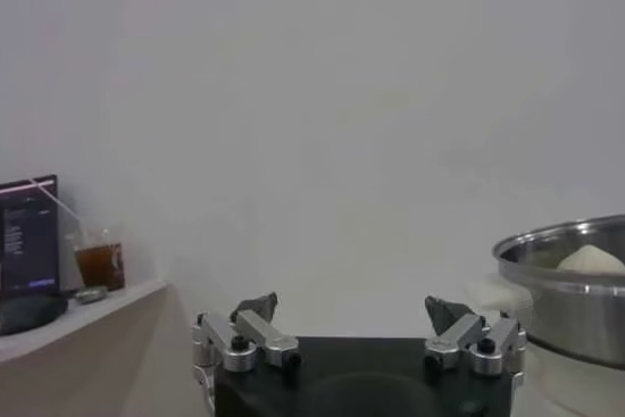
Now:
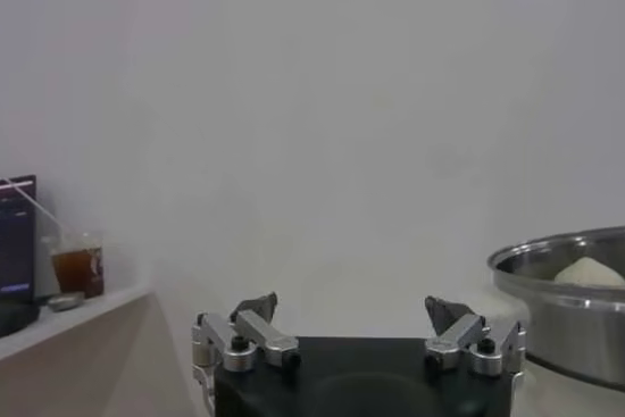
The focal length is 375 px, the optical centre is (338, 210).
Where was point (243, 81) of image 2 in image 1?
[253, 78]
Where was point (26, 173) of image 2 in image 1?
[47, 173]
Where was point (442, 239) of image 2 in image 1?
[450, 229]
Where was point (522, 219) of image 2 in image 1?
[528, 209]
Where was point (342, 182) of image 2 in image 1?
[351, 175]
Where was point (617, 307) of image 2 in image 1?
[616, 292]
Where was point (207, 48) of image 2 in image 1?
[217, 47]
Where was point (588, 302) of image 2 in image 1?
[588, 288]
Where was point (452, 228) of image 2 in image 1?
[460, 219]
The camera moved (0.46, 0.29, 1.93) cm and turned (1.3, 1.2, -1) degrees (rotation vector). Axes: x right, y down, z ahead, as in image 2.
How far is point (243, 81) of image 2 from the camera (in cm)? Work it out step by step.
Match in image 1: (253, 78)
Lens distortion: small
Without the rotation = (253, 78) rotated by (-1.3, -1.2, 1) degrees = (248, 85)
Parallax in x = 248 − 243 = 5 px, too small to triangulate
Depth ≈ 71.4 cm
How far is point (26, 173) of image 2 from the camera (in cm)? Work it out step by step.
Match in image 1: (47, 173)
Lens distortion: small
Without the rotation = (47, 173) rotated by (-1.3, -1.2, 1) degrees = (35, 176)
Parallax in x = 35 − 26 = 9 px, too small to triangulate
Depth ≈ 75.4 cm
